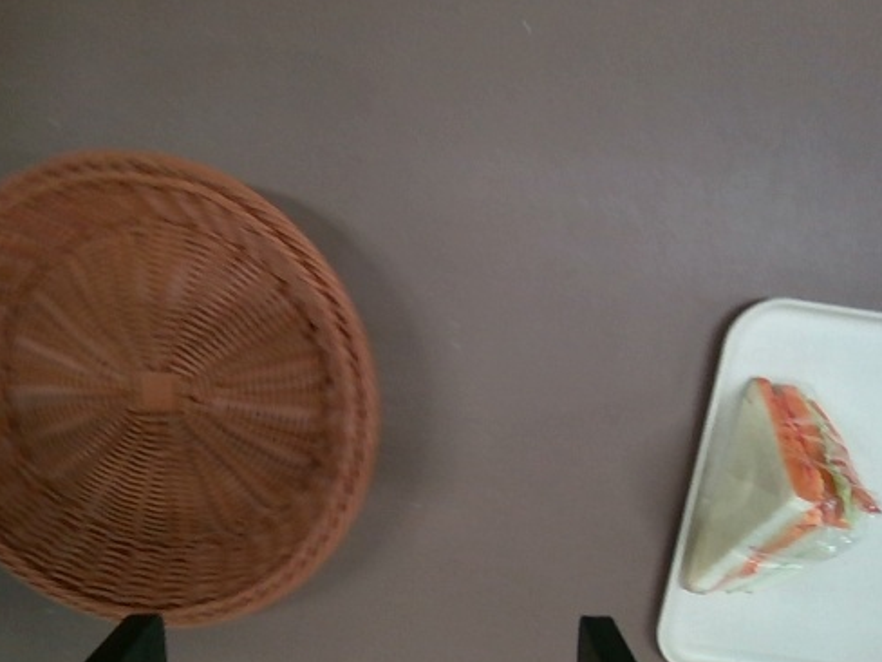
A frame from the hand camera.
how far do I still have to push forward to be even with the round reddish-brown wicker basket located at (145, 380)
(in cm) Roughly 30.8 cm.
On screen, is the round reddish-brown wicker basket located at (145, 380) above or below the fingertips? Above.
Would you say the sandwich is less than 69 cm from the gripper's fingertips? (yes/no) Yes.
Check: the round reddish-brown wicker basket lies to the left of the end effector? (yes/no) Yes.
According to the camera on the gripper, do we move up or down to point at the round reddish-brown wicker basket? Up.
